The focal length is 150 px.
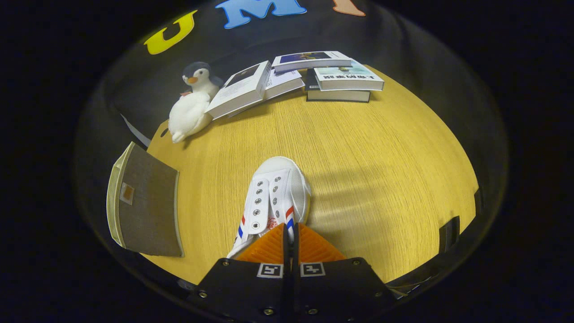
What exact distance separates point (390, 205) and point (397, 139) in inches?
6.07

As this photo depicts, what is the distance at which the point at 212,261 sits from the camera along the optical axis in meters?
0.205

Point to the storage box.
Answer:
(145, 204)

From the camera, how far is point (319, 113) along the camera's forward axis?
309 millimetres

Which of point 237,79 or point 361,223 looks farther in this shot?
point 237,79

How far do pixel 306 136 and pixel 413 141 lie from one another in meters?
0.235

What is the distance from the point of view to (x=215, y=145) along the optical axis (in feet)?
1.116

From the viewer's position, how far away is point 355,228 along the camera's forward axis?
0.621 feet

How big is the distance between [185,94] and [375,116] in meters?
0.565

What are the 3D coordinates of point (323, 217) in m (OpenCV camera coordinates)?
(0.049, 0.088, 0.210)

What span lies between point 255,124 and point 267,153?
110 millimetres

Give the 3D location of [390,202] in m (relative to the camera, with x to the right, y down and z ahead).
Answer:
(0.161, 0.065, 0.192)

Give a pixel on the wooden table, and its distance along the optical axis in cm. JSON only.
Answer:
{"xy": [367, 170], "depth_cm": 22.6}

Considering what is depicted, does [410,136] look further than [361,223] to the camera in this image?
Yes

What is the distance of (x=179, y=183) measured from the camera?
0.317 m

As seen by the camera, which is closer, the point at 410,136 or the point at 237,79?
the point at 410,136

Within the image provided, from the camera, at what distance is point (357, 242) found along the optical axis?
178 millimetres

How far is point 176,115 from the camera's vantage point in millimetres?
312

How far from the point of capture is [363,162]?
235 mm

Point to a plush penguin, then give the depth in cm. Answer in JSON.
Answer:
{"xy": [193, 105], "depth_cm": 32.0}
